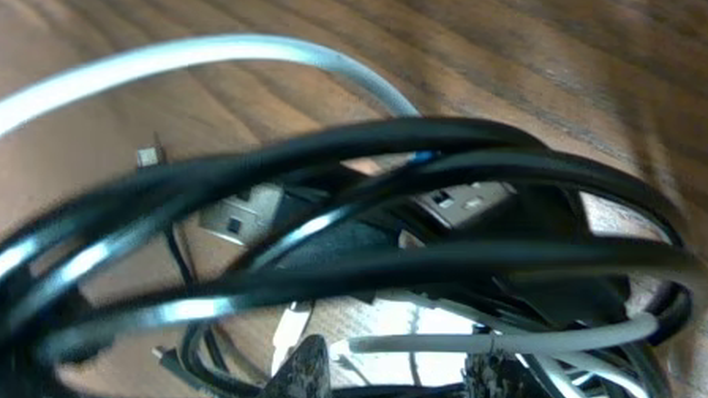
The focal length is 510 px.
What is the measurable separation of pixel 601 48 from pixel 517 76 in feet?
0.07

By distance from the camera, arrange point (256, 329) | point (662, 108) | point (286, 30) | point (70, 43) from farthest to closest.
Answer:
point (70, 43) > point (256, 329) > point (286, 30) > point (662, 108)

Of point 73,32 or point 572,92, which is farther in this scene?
point 73,32

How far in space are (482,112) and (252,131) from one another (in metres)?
0.09

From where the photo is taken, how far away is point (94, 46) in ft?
0.76

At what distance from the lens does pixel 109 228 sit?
2.79 inches

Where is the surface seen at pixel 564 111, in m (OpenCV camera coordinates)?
(0.056, -0.023, 0.132)

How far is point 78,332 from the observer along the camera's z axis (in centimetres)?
7.3

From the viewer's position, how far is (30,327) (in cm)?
7.3

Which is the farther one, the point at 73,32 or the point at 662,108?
the point at 73,32

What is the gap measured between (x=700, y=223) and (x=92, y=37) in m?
0.24

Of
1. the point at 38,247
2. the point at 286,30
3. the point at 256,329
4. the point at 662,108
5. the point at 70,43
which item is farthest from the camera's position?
the point at 70,43

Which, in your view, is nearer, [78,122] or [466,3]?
[466,3]

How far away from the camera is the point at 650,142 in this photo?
123mm

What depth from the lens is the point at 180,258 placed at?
232 millimetres

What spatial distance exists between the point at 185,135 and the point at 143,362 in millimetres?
131

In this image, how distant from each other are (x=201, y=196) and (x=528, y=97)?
98mm

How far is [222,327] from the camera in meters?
0.23

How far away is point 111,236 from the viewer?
0.232 ft

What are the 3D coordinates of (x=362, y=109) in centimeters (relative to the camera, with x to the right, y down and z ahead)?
(0.3, -2.9, 16.6)

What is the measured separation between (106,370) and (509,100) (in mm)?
266

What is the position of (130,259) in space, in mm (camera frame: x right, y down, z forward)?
(-108, 29, 255)

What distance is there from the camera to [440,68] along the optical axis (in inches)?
5.83
